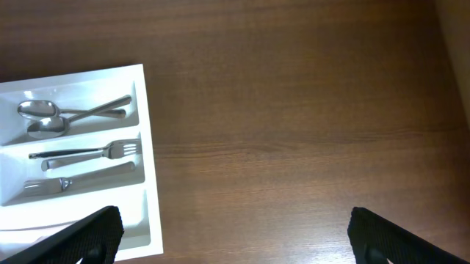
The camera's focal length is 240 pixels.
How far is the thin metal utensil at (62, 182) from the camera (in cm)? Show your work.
Physical span ≈ 20.5 cm
Opposite edges: (23, 190), (134, 169)
Span in pixels = sqrt((134 - 23)^2 + (190 - 169)^2) = 113 px
Distance from the camera = focal length * physical span / span in pixels = 240 * 20.5 / 113 = 43.5 cm
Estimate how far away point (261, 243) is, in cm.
44.2
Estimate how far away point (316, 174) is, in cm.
47.1
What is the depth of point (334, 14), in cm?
54.3
